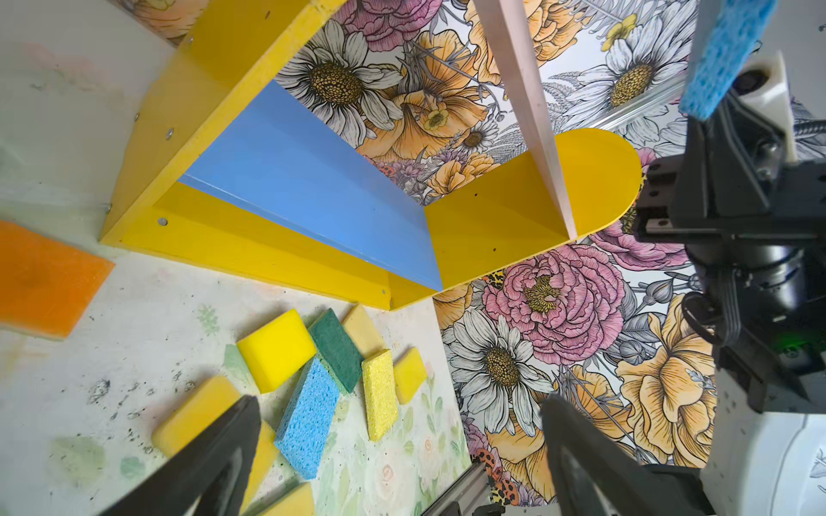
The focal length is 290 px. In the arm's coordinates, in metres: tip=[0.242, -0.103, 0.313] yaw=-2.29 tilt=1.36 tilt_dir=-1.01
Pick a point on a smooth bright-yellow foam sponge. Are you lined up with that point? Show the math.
Smooth bright-yellow foam sponge: pixel (279, 348)
Spot straight below the gripper: (77, 491)
Gap right in the image ~ 0.119 m
Gap up in the image ~ 0.145 m
Image right, in the arm's axes = (cos(yaw), sin(yaw)) = (cos(-2.29), sin(-2.29)) = (-0.659, -0.752)
Image up, in the arm's axes = (-sin(yaw), cos(yaw)) = (0.752, -0.659)
Move = gap right * image right + gap up * image up = 0.119 * (-0.659, -0.752) + 0.145 * (0.752, -0.659) = (0.031, -0.185) m
New position = tip + move = (0.242, -0.103) + (0.031, -0.185) = (0.273, -0.288) m
Distance to move = sqrt(0.031**2 + (-0.185)**2) = 0.188 m
Lined up (within 0.02 m)? 0.188 >= 0.02, so no
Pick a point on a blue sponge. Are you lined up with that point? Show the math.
Blue sponge: pixel (308, 414)
Spot straight below the gripper: (77, 491)
Gap right in the image ~ 0.184 m
Gap up in the image ~ 0.085 m
Image right, in the arm's axes = (cos(yaw), sin(yaw)) = (cos(-2.29), sin(-2.29)) = (-0.659, -0.752)
Image up, in the arm's axes = (-sin(yaw), cos(yaw)) = (0.752, -0.659)
Move = gap right * image right + gap up * image up = 0.184 * (-0.659, -0.752) + 0.085 * (0.752, -0.659) = (-0.057, -0.194) m
New position = tip + move = (0.242, -0.103) + (-0.057, -0.194) = (0.185, -0.297) m
Distance to move = sqrt((-0.057)**2 + (-0.194)**2) = 0.202 m
Lined up (within 0.02 m)? 0.202 >= 0.02, so no
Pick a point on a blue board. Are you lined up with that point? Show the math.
Blue board: pixel (276, 165)
Spot straight below the gripper: (77, 491)
Gap right in the image ~ -0.017 m, ignoring height (the point only appears right of the landing spot because of the viewpoint)
Gap up in the image ~ 0.264 m
Image right, in the arm's axes = (cos(yaw), sin(yaw)) = (cos(-2.29), sin(-2.29)) = (-0.659, -0.752)
Image up, in the arm's axes = (-sin(yaw), cos(yaw)) = (0.752, -0.659)
Move = gap right * image right + gap up * image up = -0.017 * (-0.659, -0.752) + 0.264 * (0.752, -0.659) = (0.210, -0.161) m
New position = tip + move = (0.242, -0.103) + (0.210, -0.161) = (0.452, -0.264) m
Distance to move = sqrt(0.210**2 + (-0.161)**2) = 0.265 m
Lined up (within 0.02 m)? 0.265 >= 0.02, so no
